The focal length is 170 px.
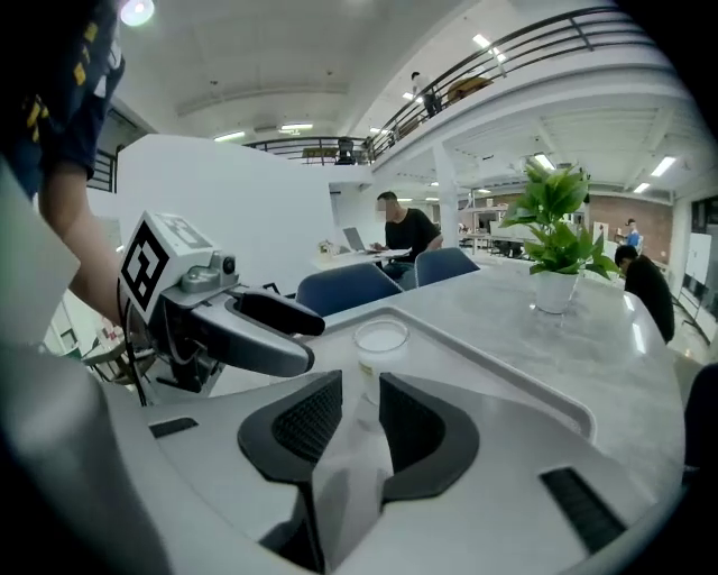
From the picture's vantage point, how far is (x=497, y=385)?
6.38 inches

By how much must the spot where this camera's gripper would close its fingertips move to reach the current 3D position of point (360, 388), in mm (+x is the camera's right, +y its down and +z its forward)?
(10, 84, 106)

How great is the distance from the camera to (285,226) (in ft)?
8.357

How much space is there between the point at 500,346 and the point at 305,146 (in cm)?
564.6

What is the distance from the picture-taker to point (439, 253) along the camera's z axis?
72.4 cm

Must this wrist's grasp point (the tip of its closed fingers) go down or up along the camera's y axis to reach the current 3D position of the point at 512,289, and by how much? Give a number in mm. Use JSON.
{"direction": "up", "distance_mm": 49}

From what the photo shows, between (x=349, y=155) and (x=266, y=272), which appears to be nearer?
(x=266, y=272)

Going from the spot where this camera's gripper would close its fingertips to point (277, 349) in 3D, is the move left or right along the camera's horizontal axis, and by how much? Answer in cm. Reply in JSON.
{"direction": "left", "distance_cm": 5.0}

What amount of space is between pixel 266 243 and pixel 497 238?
3444 mm

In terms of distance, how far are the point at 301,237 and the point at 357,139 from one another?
3894mm

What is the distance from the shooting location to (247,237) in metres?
2.272

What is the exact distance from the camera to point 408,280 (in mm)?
1560

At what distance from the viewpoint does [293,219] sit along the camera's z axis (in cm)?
258.8

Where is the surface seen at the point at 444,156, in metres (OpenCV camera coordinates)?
(1.439, -2.188, 2.231)

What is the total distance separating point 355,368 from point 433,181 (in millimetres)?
6327

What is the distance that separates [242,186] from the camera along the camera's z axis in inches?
80.89

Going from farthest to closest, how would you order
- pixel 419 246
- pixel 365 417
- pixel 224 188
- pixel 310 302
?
pixel 224 188 > pixel 419 246 > pixel 310 302 > pixel 365 417

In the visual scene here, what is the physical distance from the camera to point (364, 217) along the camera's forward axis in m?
5.632

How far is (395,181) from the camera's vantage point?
194.97 inches

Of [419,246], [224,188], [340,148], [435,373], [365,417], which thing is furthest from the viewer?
[340,148]

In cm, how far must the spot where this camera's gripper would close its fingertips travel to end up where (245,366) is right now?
8.0

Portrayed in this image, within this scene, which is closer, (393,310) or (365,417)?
(365,417)

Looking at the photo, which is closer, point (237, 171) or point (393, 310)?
point (393, 310)

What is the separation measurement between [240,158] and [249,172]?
0.277 meters

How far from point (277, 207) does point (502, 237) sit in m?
3.360

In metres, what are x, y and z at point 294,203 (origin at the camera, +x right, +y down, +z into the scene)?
(-1.054, -1.385, 2.533)

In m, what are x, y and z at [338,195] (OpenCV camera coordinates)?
(-0.646, -2.933, 5.008)
